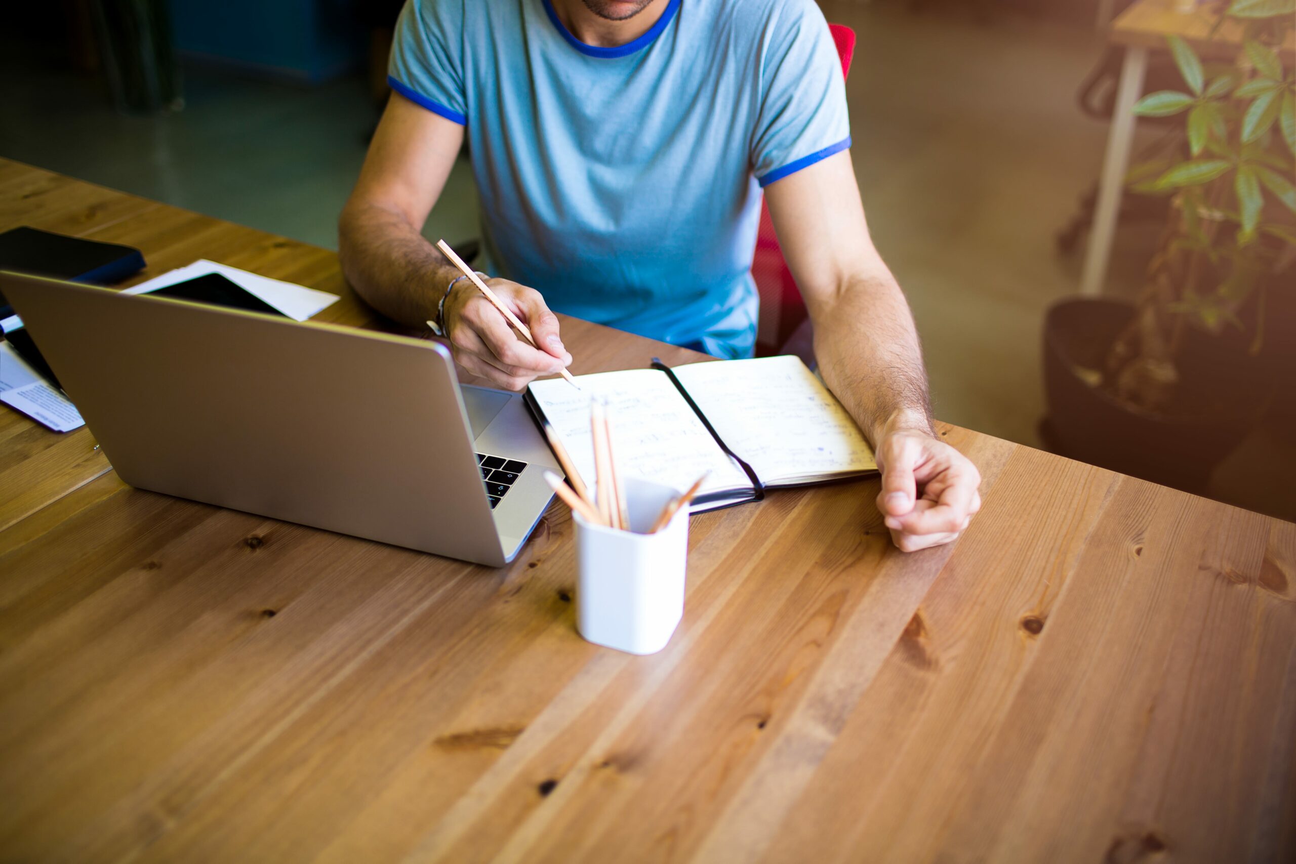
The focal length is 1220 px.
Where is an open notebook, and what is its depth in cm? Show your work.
Location: (711, 426)
Endpoints: (526, 403), (866, 442)
Span in the image = √((866 - 526)² + (442 - 403)²) = 342 px
Real span ≈ 26.8 cm
Distance = focal length × real span / span in the image = 1220 × 26.8 / 342 = 95.6 cm
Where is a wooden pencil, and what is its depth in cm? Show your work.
Location: (496, 302)
Endpoints: (438, 240), (578, 389)
Span in the image = √((578 - 438)² + (389 - 240)²) = 204 px
Real span ≈ 14.9 cm
Distance = focal length × real span / span in the image = 1220 × 14.9 / 204 = 89.1 cm
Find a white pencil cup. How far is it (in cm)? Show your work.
Location: (633, 574)
Endpoints: (618, 649), (648, 481)
Span in the image = √((648 - 618)² + (649 - 481)²) = 171 px
Real span ≈ 10.6 cm
Distance = focal length × real span / span in the image = 1220 × 10.6 / 171 = 75.6 cm
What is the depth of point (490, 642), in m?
0.785
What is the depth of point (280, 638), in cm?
78.8
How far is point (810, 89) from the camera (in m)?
1.145
